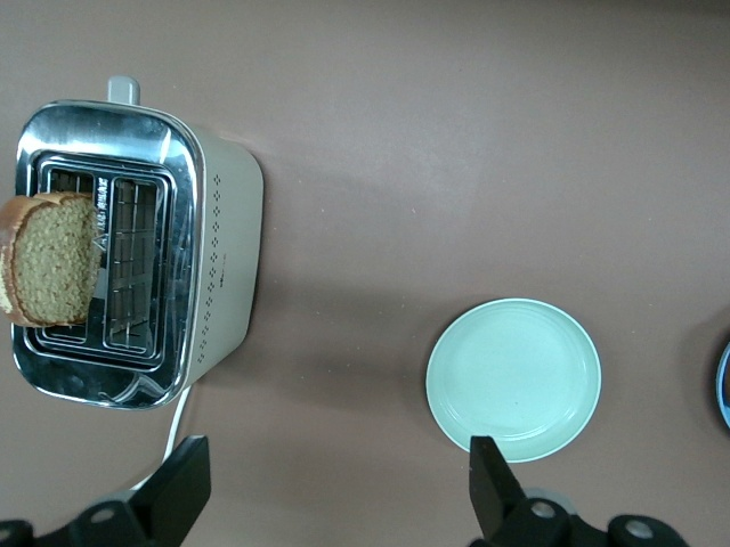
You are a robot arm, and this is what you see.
the surface at (376, 316) depth value - 21.0 in
nearest pick (the surface at (65, 499), the surface at (249, 258)) - the surface at (249, 258)
camera range to the surface at (319, 511) - 22.5 in
estimated depth of the surface at (476, 67) - 19.2 in
measured depth of the surface at (566, 409) - 20.6 in
the surface at (289, 261) depth (from camera) - 20.9 in
